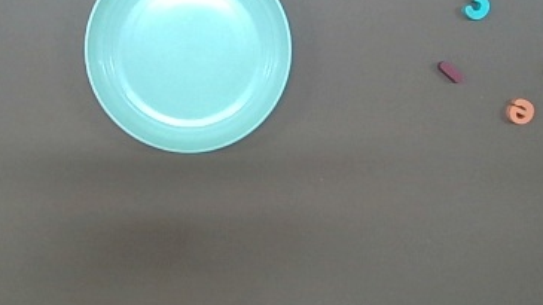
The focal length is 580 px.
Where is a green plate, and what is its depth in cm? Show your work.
Location: (188, 49)
Endpoints: (85, 49), (292, 49)
Apparent span = 292 - 85 = 207 px
Actual span ≈ 19.8 cm
Depth = focal length × actual span / apparent span = 580 × 19.8 / 207 = 55.5 cm
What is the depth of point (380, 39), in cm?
57.9
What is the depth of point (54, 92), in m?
0.577
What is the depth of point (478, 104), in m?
0.591
